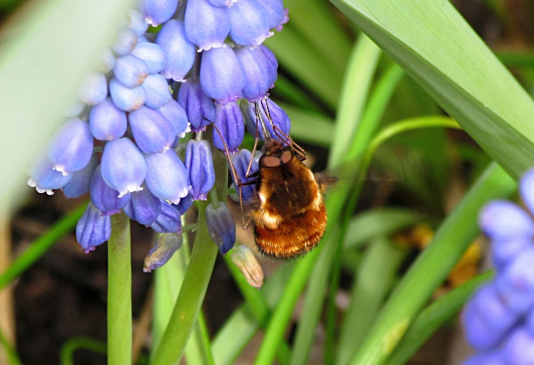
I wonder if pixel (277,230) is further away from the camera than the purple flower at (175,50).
yes
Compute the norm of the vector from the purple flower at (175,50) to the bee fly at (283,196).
1.0 inches
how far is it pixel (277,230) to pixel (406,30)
1.0 inches
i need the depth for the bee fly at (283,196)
4.3 inches
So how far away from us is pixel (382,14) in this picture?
3.9 inches
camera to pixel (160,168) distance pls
3.6 inches
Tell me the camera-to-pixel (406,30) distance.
4.0 inches
